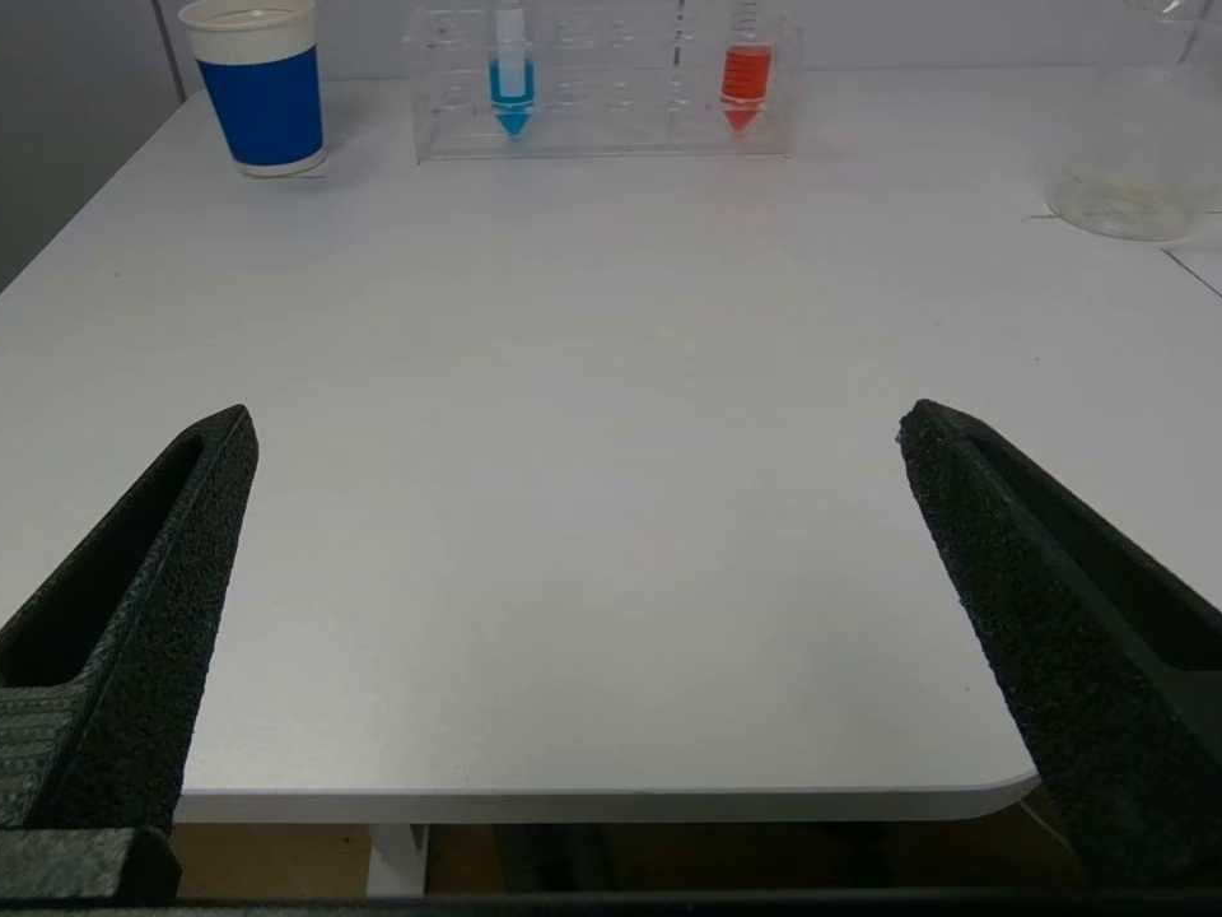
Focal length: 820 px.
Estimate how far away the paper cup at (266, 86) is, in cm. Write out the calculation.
True size ≈ 6.4 cm
Endpoints: (207, 90), (318, 83)
Apparent size = √((318 − 207)² + (90 − 83)²) = 111 px
Depth = focal length × true size ÷ apparent size = 820 × 6.4 ÷ 111 = 47.3 cm
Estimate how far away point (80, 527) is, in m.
0.294
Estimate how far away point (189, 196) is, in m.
0.501
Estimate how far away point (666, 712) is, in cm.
23.3
